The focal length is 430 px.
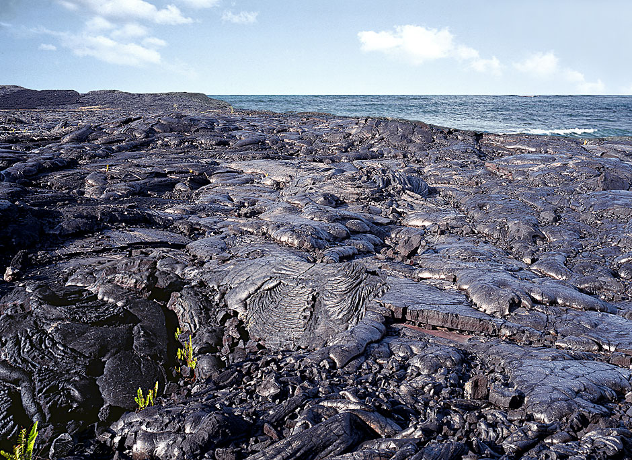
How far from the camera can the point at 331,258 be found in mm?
6102

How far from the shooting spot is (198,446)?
10.5 ft

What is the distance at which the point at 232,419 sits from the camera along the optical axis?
3383 mm

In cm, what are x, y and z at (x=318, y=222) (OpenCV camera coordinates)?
(4, -13, 738)

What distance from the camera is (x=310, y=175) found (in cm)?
1060

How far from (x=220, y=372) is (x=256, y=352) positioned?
0.54m

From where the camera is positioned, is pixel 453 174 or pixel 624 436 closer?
pixel 624 436

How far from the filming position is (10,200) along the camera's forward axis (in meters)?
7.78

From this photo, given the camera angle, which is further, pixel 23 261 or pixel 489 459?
pixel 23 261

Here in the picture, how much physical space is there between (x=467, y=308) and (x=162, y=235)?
4892 millimetres

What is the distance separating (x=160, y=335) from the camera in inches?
201

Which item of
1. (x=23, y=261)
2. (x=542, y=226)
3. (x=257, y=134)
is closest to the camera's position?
(x=23, y=261)

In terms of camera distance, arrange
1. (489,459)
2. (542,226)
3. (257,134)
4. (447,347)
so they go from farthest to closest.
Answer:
(257,134) > (542,226) > (447,347) > (489,459)

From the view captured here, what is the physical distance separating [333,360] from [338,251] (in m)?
2.41

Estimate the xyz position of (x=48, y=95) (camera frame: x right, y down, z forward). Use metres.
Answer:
(-22.24, -11.14, 35.94)

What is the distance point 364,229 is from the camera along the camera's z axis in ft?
24.4

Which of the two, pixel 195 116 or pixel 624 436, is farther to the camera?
pixel 195 116

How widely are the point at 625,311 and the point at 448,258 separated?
221cm

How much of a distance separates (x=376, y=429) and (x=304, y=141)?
43.4 feet

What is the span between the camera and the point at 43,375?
440cm

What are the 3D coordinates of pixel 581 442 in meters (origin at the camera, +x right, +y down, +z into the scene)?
(1.91, 1.53, 3.12)

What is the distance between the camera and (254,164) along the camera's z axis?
11992 millimetres

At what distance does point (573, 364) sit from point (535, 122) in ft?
99.4
